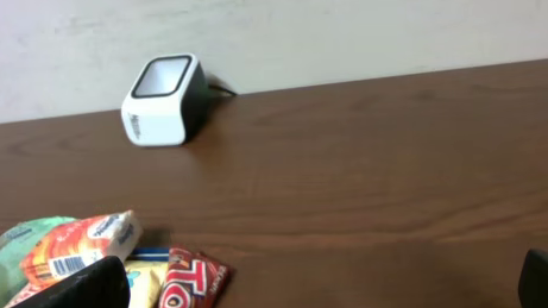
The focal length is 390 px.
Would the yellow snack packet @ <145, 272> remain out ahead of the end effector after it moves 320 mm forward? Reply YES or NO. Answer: NO
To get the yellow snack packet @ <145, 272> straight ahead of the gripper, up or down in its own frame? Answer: down
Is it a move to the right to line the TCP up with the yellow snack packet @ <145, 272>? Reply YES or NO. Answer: NO
